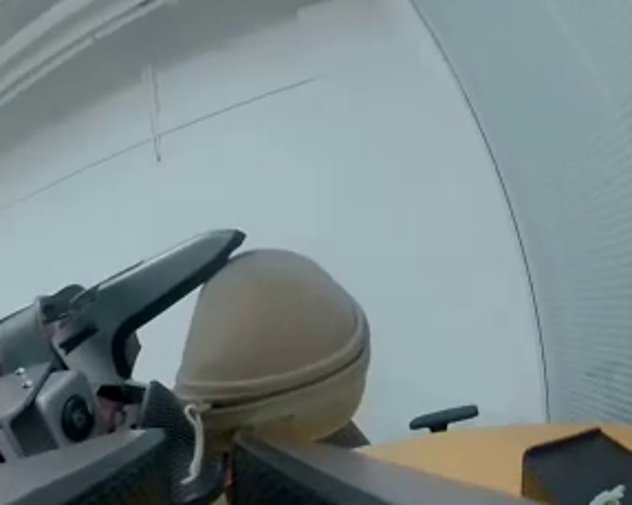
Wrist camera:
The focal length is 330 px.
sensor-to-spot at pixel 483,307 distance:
1.32 meters
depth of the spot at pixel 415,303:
1.37 meters
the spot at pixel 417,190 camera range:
1.45 meters
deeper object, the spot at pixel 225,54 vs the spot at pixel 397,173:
the spot at pixel 225,54
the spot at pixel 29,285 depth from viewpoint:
1.54 meters
